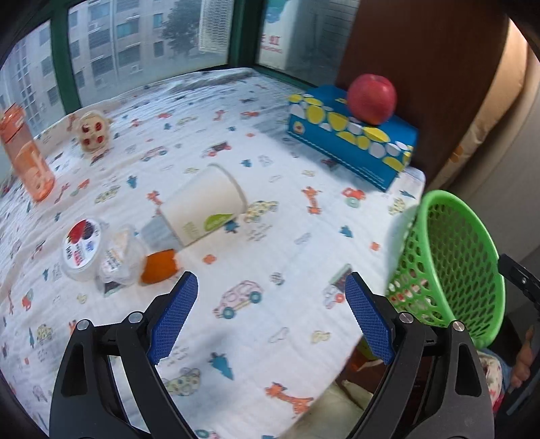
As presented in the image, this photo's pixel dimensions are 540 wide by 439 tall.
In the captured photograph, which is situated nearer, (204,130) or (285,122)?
(204,130)

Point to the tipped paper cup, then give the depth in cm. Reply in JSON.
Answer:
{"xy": [206, 206], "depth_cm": 20.3}

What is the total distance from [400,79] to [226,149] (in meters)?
0.375

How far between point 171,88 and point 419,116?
646mm

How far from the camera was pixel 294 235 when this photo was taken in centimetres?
25.3

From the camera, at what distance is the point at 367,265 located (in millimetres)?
234

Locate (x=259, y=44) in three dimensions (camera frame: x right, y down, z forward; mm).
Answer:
(-49, -681, 604)

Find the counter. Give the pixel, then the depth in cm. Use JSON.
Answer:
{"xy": [287, 236], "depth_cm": 25.2}

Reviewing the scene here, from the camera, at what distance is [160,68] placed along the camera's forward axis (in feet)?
1.560

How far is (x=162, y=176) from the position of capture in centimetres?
28.8

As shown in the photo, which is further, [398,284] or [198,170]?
[198,170]

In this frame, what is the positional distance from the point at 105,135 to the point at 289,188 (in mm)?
396

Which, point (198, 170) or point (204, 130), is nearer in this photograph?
point (198, 170)

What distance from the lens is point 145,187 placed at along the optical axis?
0.890ft

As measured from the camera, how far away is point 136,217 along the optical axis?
9.42 inches

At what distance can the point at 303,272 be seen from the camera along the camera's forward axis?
0.737ft

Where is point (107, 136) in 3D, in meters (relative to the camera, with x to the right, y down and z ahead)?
(-0.349, -0.174, 0.314)

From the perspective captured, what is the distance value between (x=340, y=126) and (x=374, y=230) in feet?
0.552

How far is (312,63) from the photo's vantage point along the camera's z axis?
844 mm
